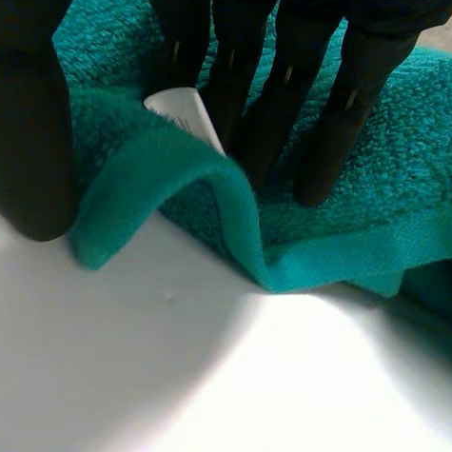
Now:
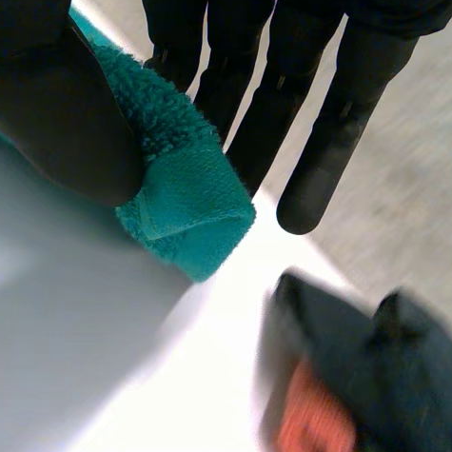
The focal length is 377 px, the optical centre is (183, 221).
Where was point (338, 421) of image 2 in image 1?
out of view
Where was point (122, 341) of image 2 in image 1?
out of view
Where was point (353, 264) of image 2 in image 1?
out of view
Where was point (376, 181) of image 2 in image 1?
out of view
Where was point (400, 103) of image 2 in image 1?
out of view
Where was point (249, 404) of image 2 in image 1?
out of view
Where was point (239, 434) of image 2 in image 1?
out of view
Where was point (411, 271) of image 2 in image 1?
out of view
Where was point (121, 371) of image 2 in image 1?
out of view
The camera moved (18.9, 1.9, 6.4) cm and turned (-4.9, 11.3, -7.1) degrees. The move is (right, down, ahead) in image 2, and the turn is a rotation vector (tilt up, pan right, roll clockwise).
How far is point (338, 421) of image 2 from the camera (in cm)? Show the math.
Same point in image 1: out of view, so can't triangulate
Depth by eye ≈ 19.2 cm
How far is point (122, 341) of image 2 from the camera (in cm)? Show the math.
Same point in image 1: out of view, so can't triangulate
Depth by eye ≈ 20.2 cm
